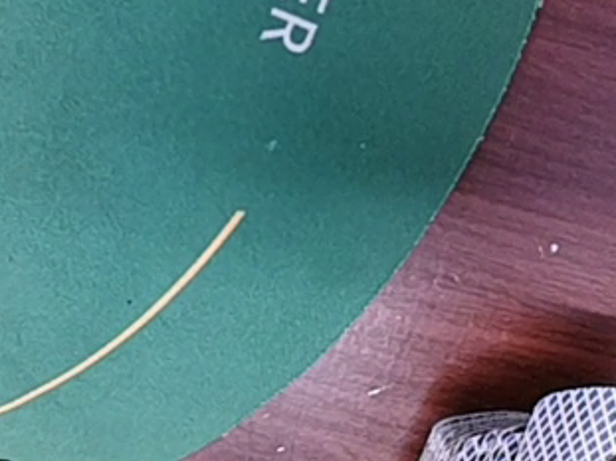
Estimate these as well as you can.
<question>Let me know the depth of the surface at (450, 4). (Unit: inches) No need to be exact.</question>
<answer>roughly 5 inches</answer>
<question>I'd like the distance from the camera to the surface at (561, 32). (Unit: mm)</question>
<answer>roughly 138 millimetres</answer>
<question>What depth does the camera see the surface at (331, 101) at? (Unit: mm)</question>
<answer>roughly 143 millimetres</answer>
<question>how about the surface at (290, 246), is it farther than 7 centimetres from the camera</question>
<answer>yes</answer>
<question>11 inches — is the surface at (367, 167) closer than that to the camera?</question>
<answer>yes</answer>
